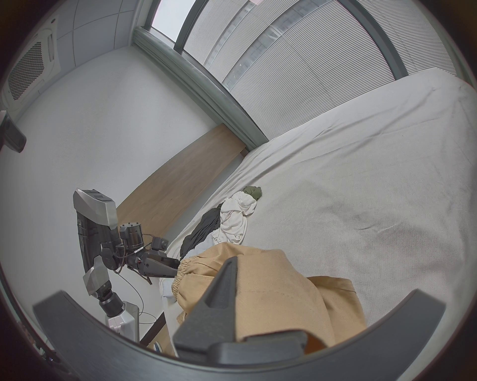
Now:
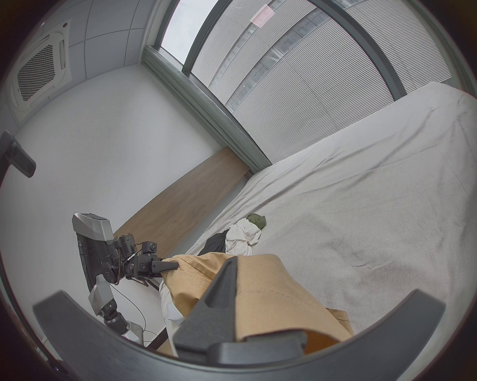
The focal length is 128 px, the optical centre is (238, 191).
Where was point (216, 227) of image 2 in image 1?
[212, 203]
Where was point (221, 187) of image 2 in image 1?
[217, 164]
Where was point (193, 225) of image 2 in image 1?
[189, 203]
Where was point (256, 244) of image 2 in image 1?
[251, 214]
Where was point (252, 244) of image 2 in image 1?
[248, 215]
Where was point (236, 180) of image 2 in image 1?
[232, 157]
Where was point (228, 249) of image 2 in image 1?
[223, 221]
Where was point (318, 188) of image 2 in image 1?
[315, 156]
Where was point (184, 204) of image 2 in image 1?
[179, 182]
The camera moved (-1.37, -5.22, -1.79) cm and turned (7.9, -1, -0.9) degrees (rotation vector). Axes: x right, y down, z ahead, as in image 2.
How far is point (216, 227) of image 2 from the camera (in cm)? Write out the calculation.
In image 1: (212, 203)
Lens distortion: small
With the camera's turn undone = (212, 203) rotated by (-7.9, 1, 0.9) degrees = (213, 221)
Disparity in y = 221 − 227 = -6 px, too small to triangulate
Depth by eye ≈ 93.4 cm
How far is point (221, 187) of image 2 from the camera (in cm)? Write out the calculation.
In image 1: (217, 164)
Lens distortion: small
With the camera's turn undone = (217, 164) rotated by (-7.9, 1, 0.9) degrees = (220, 182)
Disparity in y = 182 − 187 = -5 px, too small to triangulate
Depth by eye ≈ 125.9 cm
